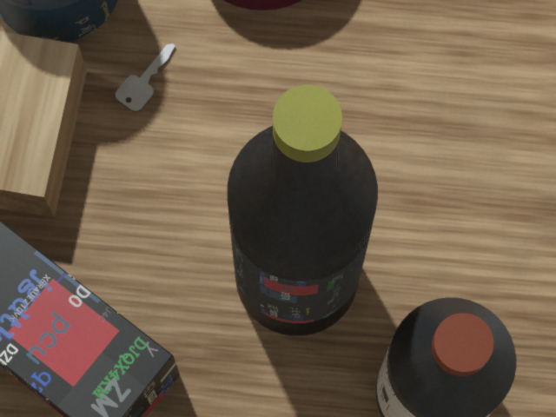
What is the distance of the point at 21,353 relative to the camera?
0.882 metres

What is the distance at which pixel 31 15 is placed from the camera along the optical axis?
95.5cm

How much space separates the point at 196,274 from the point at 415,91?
0.183 m

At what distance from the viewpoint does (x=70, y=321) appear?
0.887 metres

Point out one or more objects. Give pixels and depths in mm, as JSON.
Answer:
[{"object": "bottle", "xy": [446, 362], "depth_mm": 784}]

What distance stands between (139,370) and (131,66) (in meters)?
0.219

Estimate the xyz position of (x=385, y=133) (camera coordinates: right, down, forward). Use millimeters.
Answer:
(68, -47, 989)

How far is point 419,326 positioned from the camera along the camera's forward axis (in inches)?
32.45

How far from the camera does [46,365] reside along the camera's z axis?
880 mm

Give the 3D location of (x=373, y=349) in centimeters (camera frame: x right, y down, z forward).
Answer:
(5.8, 8.6, 95.2)

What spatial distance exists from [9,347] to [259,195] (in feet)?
0.692

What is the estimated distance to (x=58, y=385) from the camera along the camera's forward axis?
0.877 m

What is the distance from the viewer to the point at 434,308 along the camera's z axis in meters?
0.832

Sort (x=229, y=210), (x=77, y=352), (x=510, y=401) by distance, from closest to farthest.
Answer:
1. (x=229, y=210)
2. (x=77, y=352)
3. (x=510, y=401)

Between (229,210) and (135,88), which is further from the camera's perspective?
(135,88)

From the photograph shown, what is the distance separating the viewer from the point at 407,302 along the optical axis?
96.0cm

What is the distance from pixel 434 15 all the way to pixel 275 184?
315mm

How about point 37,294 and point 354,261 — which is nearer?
point 354,261
